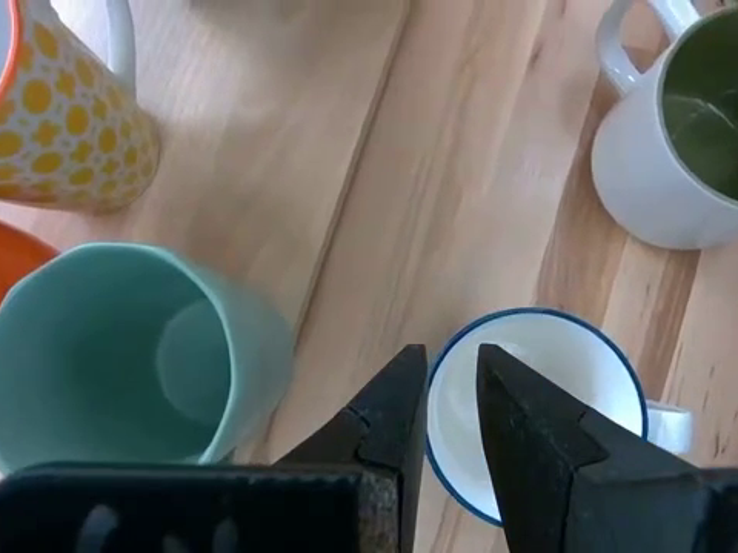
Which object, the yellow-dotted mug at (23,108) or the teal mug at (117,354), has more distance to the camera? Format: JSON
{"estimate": "teal mug"}
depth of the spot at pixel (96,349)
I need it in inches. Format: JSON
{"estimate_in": 8.3}
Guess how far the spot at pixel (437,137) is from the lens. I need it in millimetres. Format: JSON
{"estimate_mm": 306}
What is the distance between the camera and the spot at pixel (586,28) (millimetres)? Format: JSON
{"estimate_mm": 302}
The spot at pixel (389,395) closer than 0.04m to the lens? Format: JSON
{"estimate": false}
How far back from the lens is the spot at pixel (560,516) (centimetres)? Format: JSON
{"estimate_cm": 6.1}
